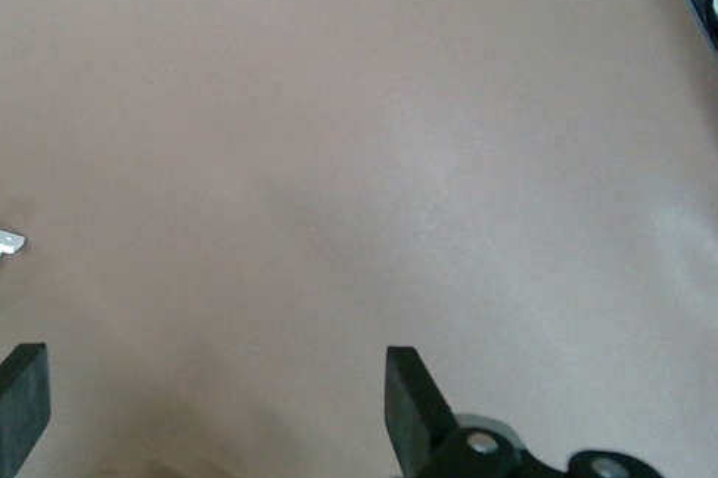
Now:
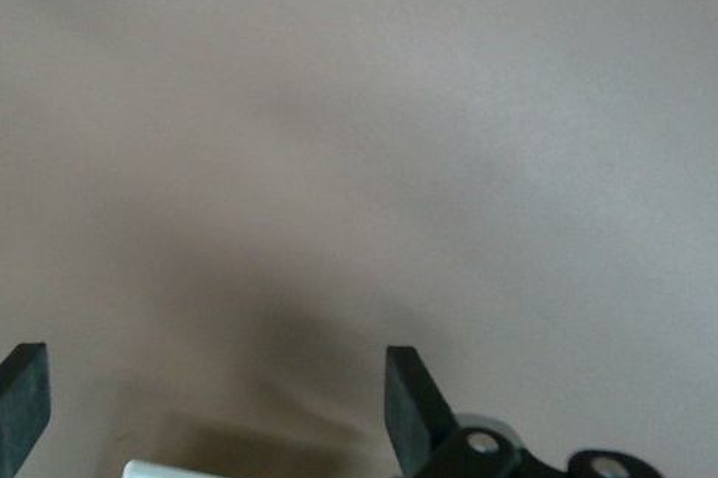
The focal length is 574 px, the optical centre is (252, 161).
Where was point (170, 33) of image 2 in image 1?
[263, 182]
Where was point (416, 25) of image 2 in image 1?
[443, 231]
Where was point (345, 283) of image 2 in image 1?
[329, 399]
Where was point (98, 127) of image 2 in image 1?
[183, 231]
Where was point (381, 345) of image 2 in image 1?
[340, 454]
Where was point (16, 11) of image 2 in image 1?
[154, 131]
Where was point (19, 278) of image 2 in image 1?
[75, 323]
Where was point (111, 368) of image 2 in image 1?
[121, 413]
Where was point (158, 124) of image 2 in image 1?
[229, 243]
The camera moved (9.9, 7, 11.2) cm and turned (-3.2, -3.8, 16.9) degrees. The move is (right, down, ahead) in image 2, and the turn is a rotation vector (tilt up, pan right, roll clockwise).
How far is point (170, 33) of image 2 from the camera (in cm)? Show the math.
In image 1: (263, 182)
Lens distortion: small
Without the rotation = (263, 182) rotated by (3.2, 3.8, -16.9) degrees = (302, 141)
Shift in x = 302 − 170 = 132 px
Pixels from centre = 302 − 252 = 50 px
Depth = (focal length × move right − pixels from centre × move ahead) ÷ shift = (574 × 9.9 − 50 × 11.2) ÷ 132 = (5682.6 − 560) ÷ 132 = 5122.6 ÷ 132 = 38.8 cm
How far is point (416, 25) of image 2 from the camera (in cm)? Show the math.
In image 1: (443, 231)
Lens distortion: small
Without the rotation = (443, 231) rotated by (3.2, 3.8, -16.9) degrees = (493, 135)
Shift in y = 135 − 25 = 110 px
Pixels from centre = 135 − 161 = -26 px
Depth = (focal length × move down − pixels from centre × move ahead) ÷ shift = (574 × 7 − (-26) × 11.2) ÷ 110 = (4018 − (-291.2)) ÷ 110 = 4309.2 ÷ 110 = 39.2 cm
